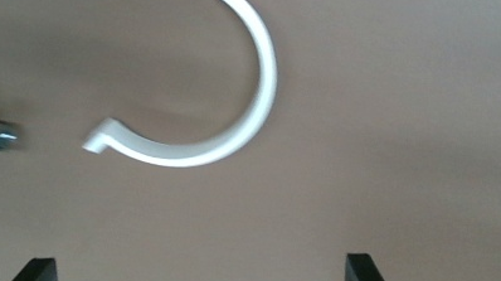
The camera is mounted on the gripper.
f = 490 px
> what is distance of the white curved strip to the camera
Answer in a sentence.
The distance from the camera to the white curved strip is 409 mm.
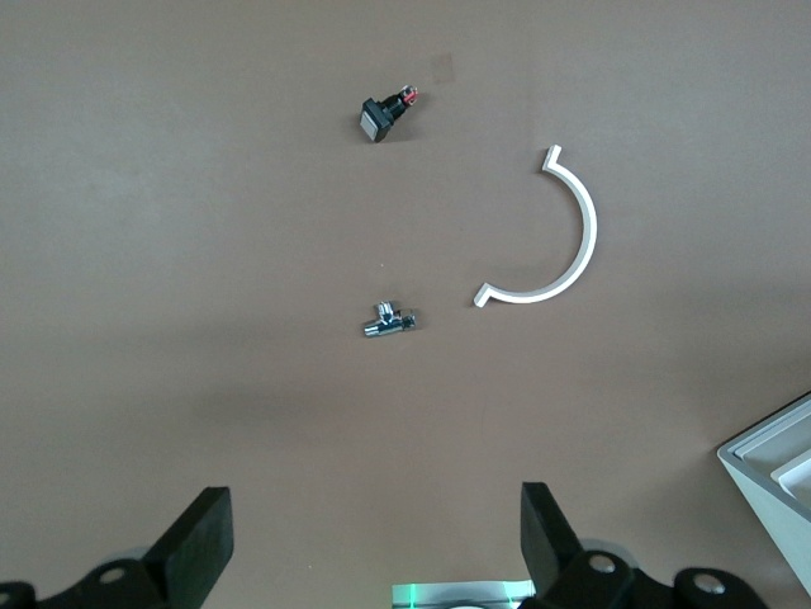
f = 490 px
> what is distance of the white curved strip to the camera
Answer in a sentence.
The distance from the camera to the white curved strip is 561 mm.
